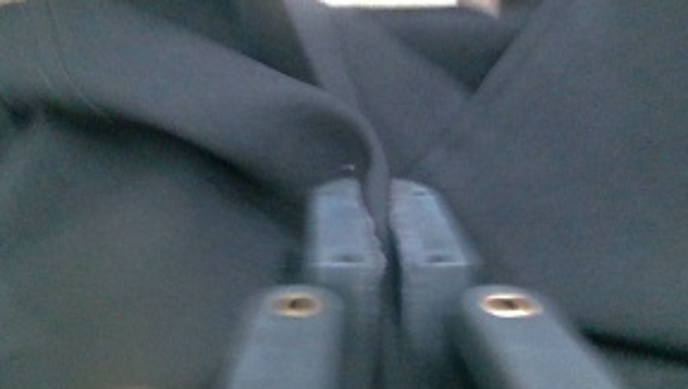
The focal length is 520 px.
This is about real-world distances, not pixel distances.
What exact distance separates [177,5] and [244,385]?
0.128 m

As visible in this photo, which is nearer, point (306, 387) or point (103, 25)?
point (306, 387)

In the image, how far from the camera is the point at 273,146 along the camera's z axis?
0.446 ft

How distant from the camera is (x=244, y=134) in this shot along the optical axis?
135 millimetres

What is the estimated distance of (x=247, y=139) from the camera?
135 millimetres

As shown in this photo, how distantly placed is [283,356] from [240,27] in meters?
0.114

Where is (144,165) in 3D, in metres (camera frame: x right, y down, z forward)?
(-0.058, -0.008, 0.149)

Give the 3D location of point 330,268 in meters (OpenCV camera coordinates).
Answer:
(-0.002, 0.011, 0.080)

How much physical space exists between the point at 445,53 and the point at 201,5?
0.254 ft

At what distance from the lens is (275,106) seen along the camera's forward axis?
133mm

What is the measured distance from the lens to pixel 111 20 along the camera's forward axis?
152 mm

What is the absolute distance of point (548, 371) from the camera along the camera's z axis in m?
0.061

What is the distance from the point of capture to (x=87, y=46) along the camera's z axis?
0.483ft

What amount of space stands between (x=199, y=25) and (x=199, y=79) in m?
0.024

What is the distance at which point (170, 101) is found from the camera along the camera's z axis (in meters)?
0.136

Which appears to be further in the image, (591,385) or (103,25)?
(103,25)
